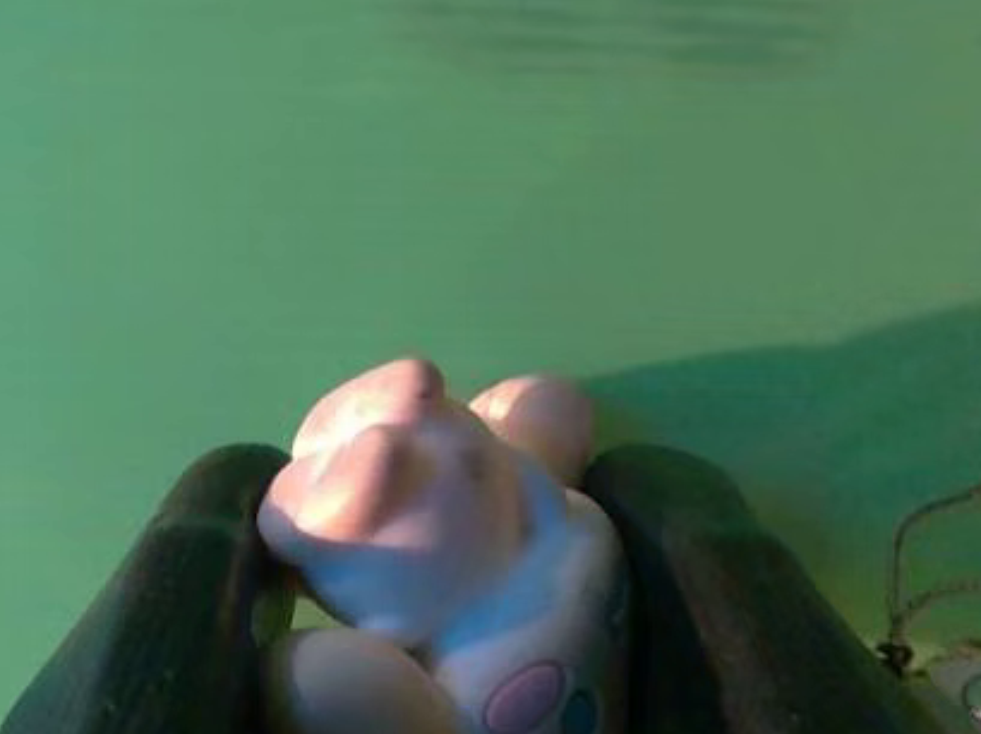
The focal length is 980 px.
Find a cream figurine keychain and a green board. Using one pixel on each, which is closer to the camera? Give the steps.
Cream figurine keychain: at (464, 699), depth ~ 7.6 cm
Green board: at (27, 157), depth ~ 10.3 cm
Compare the depths: 7.6 < 10.3
Closer to the camera: cream figurine keychain
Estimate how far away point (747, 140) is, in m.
0.106
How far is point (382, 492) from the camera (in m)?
0.077
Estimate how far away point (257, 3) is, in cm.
10.1
